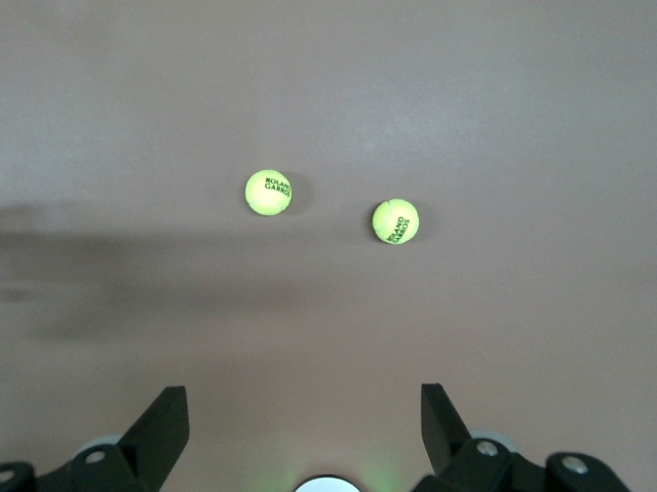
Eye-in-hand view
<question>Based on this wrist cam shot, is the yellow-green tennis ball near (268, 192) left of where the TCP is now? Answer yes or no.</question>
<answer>Yes</answer>
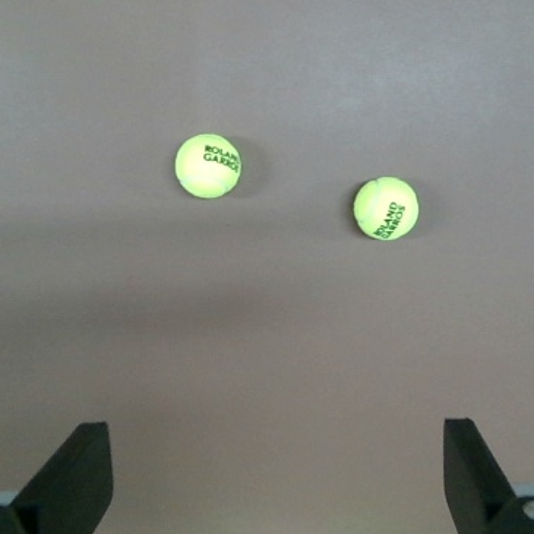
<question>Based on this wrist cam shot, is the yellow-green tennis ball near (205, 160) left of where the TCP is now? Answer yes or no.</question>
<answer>Yes</answer>
